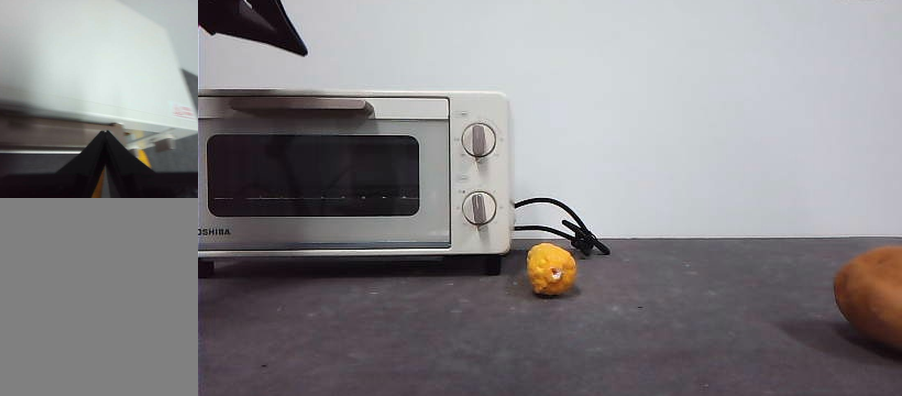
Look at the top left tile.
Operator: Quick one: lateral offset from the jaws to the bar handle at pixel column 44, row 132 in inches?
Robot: left by 2.0 in
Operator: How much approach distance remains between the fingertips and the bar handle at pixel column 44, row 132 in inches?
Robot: 1.2 in
